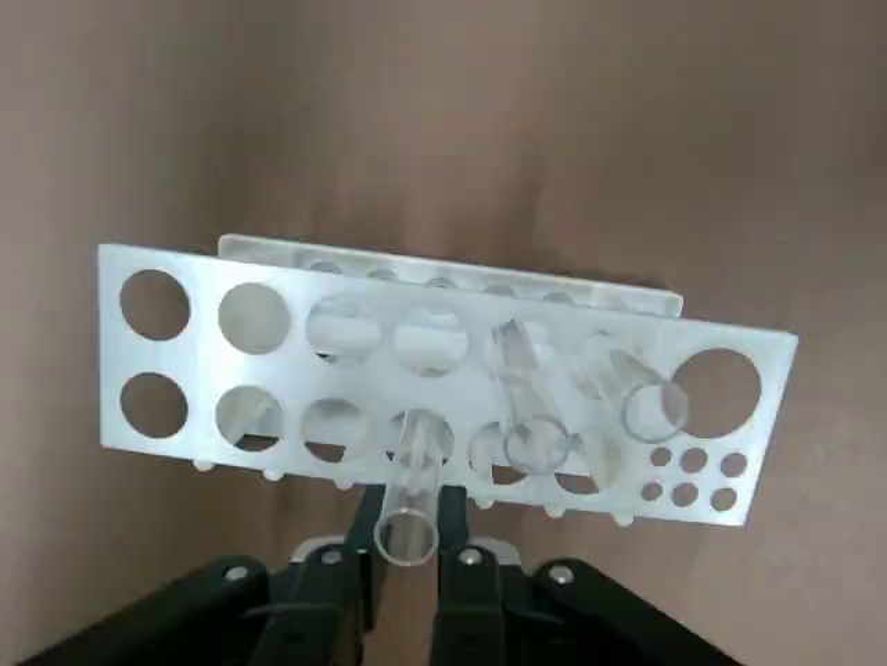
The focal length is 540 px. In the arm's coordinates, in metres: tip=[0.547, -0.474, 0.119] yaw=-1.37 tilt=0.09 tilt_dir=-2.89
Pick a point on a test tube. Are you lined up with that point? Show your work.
Test tube: at (534, 440)
Spot straight below the gripper: (417, 514)
Error right in the picture: about 0.036 m
Error up in the picture: about 0.016 m
Picture right, in the arm's axes = (cos(yaw), sin(yaw)) = (cos(-1.37), sin(-1.37)) = (0.199, -0.980)
Picture up, in the arm's axes = (-sin(yaw), cos(yaw)) = (0.980, 0.199)
Move = error right * picture right + error up * picture up = 0.036 * (0.199, -0.980) + 0.016 * (0.980, 0.199) = (0.023, -0.032) m
Target = tip + move = (0.547, -0.474) + (0.023, -0.032) = (0.570, -0.506) m
Distance to move = sqrt(0.023^2 + (-0.032)^2) = 0.039 m
Lined up (within 0.02 m)? 0.039 >= 0.02, so no
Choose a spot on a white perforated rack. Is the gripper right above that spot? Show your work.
White perforated rack: at (365, 312)
Spot straight below the gripper: (417, 514)
Error right in the picture: about -0.016 m
Error up in the picture: about 0.056 m
Picture right, in the arm's axes = (cos(yaw), sin(yaw)) = (cos(-1.37), sin(-1.37)) = (0.199, -0.980)
Picture up, in the arm's axes = (-sin(yaw), cos(yaw)) = (0.980, 0.199)
Move = error right * picture right + error up * picture up = -0.016 * (0.199, -0.980) + 0.056 * (0.980, 0.199) = (0.052, 0.027) m
Target = tip + move = (0.547, -0.474) + (0.052, 0.027) = (0.599, -0.447) m
Distance to move = sqrt(0.052^2 + 0.027^2) = 0.059 m
Lined up (within 0.02 m)? 0.059 >= 0.02, so no
